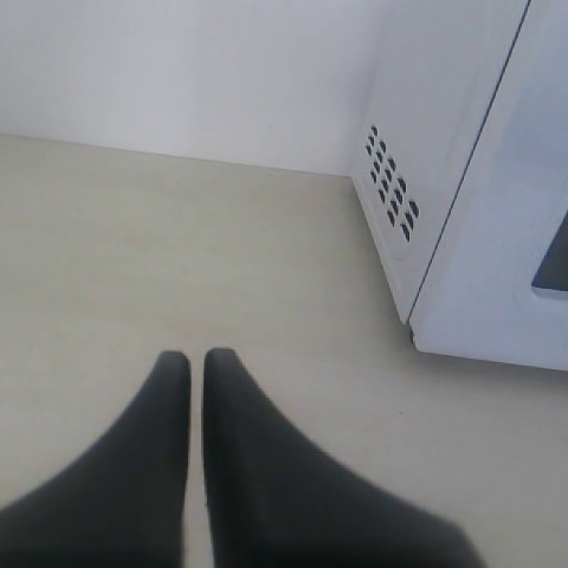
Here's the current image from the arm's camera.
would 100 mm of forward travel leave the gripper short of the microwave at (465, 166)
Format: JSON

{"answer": true}

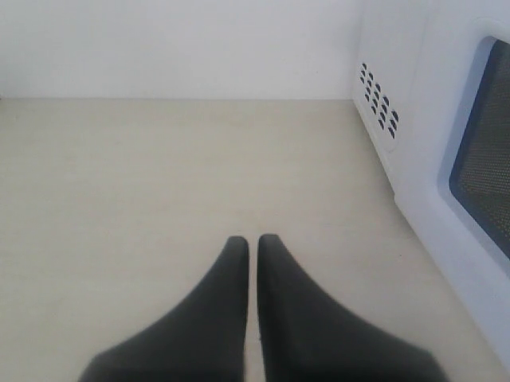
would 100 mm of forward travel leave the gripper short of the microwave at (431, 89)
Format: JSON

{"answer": true}

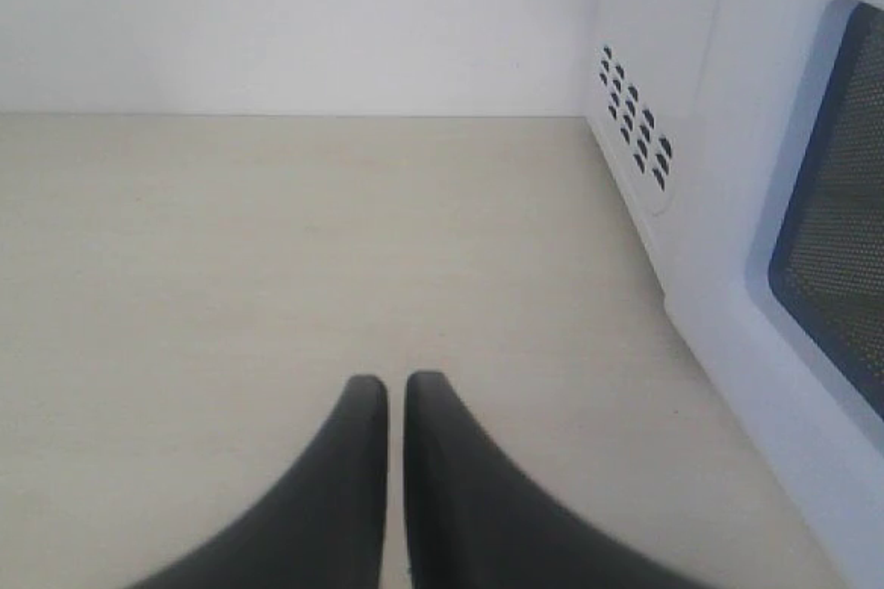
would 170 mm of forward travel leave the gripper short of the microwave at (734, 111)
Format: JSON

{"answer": true}

